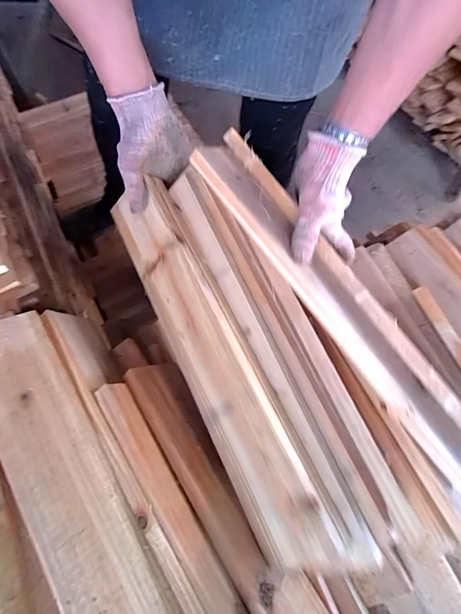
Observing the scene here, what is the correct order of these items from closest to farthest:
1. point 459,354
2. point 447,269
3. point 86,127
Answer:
point 459,354, point 447,269, point 86,127

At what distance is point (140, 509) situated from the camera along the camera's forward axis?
32.2cm

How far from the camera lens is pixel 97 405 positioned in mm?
361

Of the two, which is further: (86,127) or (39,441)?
(86,127)

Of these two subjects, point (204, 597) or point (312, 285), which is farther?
point (312, 285)

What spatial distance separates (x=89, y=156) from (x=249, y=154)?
87.6cm

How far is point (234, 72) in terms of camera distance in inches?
18.31

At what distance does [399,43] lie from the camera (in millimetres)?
292

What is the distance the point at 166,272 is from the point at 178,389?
15.7 cm

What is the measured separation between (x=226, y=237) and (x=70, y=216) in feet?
2.394

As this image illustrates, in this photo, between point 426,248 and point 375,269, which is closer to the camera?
point 375,269

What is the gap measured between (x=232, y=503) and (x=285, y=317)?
215 mm

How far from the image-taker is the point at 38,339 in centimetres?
38.0

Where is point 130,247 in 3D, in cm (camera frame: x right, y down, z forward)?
(-14.0, -8.3, 46.0)

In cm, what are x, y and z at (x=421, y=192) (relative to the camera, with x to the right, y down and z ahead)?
(87.6, -52.9, 150.8)

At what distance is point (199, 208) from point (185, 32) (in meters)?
0.253

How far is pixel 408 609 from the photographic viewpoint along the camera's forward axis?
359 millimetres

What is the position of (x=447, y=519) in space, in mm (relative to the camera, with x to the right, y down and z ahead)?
(233, 228, 351)

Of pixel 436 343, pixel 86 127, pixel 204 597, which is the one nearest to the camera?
pixel 204 597

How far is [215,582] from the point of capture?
0.303 m

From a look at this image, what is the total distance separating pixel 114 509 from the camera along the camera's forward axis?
32.4 cm

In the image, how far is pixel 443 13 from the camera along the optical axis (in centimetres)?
26.9

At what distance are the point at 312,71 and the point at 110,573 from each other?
2.028 ft
